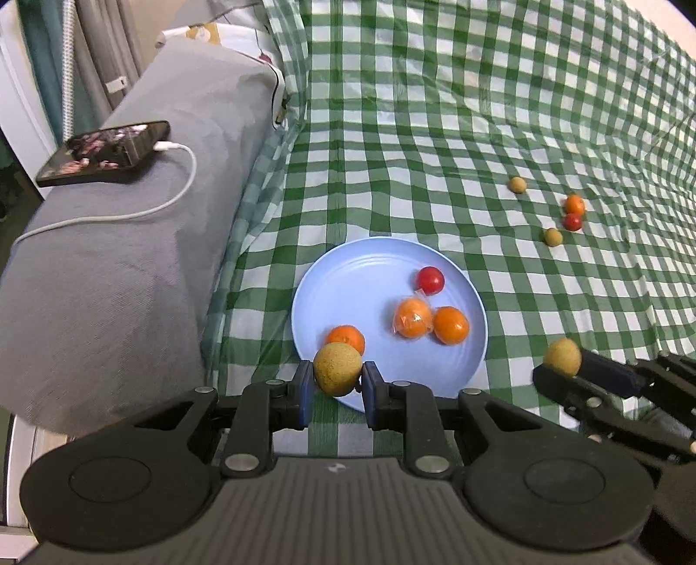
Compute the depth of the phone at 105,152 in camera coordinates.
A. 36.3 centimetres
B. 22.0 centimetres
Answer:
B.
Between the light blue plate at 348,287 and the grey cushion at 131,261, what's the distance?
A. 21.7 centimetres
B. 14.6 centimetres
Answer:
A.
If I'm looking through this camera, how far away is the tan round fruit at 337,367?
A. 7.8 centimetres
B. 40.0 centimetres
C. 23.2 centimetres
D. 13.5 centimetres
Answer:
D.
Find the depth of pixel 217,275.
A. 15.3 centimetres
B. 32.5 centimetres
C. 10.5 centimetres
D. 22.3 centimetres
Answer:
B.
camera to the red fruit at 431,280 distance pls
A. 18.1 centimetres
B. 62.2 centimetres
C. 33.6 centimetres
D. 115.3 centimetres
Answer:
C.
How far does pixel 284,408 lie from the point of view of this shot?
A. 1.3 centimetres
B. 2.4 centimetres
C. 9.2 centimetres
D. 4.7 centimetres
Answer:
C.
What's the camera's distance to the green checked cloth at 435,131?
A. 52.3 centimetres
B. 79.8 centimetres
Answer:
A.
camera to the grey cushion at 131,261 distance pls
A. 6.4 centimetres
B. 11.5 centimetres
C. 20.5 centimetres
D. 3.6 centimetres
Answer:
C.
